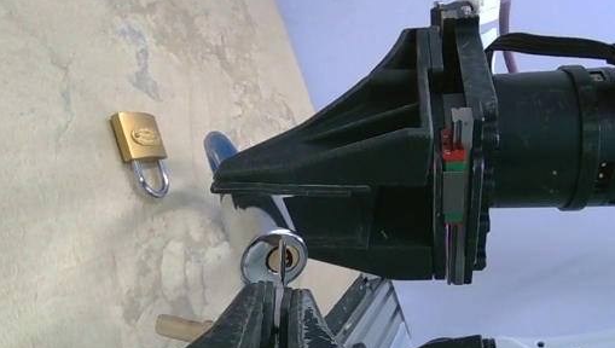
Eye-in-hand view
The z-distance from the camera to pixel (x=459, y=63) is 21.7 centimetres.
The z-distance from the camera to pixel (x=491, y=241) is 70.1 centimetres.
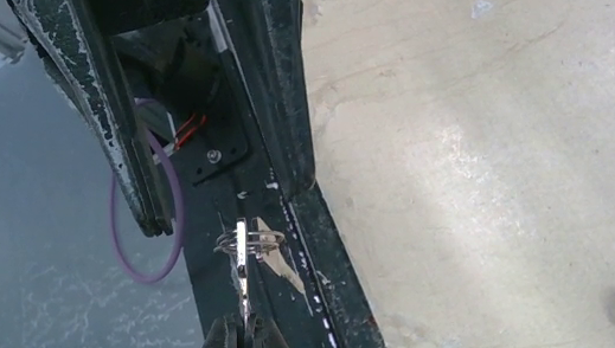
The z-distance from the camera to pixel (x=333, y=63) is 48.3 centimetres.
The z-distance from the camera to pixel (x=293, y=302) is 41.6 centimetres.
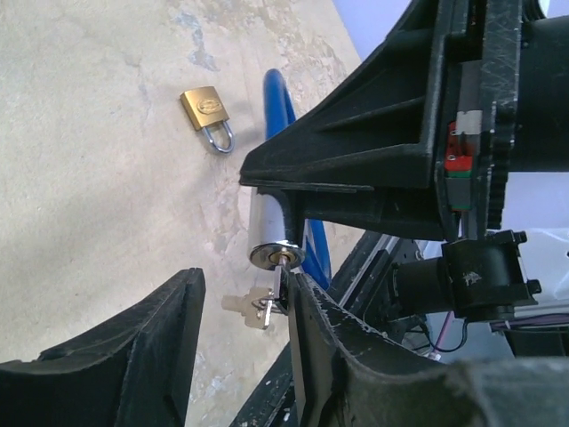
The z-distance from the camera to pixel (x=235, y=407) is 26.9 centimetres.
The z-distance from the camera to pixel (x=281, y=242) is 15.2 centimetres.
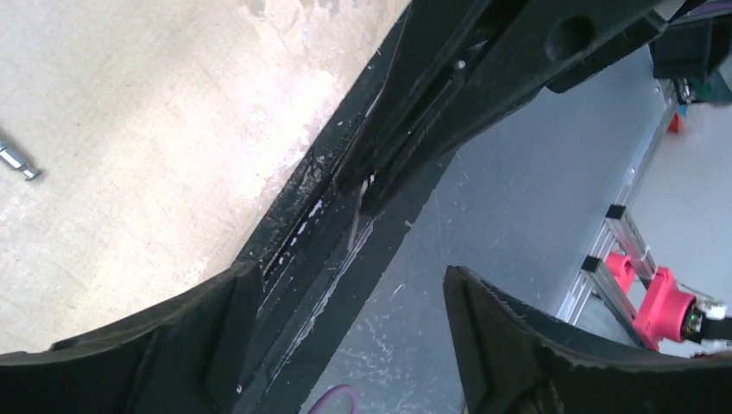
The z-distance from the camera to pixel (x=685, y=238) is 230.1 centimetres.
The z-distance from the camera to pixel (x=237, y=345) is 12.0 centimetres.
